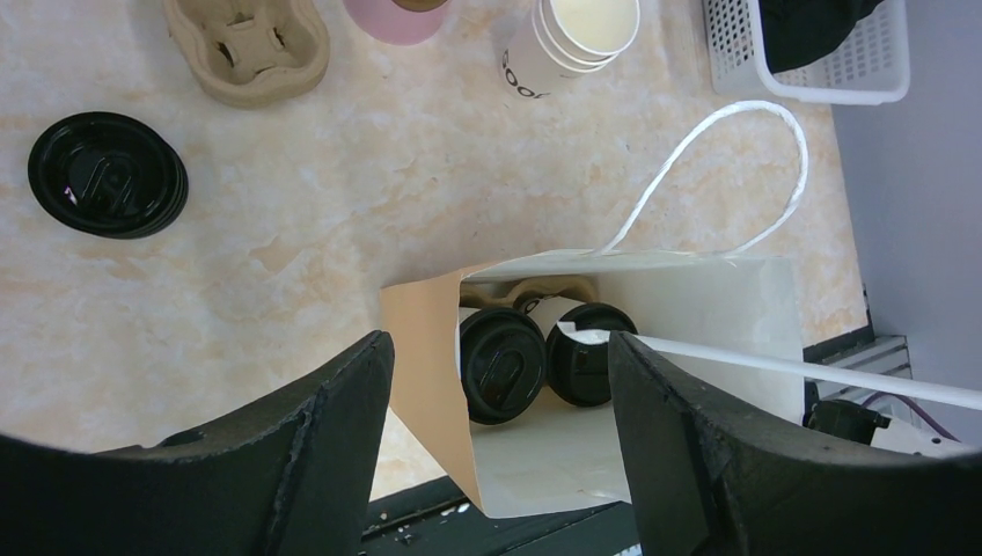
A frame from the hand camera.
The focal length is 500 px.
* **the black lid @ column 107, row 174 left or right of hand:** left
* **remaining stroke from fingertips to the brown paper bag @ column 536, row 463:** 2.8 centimetres
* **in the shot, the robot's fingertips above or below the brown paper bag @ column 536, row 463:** above
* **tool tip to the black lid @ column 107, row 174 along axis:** 21.9 centimetres
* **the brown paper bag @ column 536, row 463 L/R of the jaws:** right
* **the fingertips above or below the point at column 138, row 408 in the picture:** above
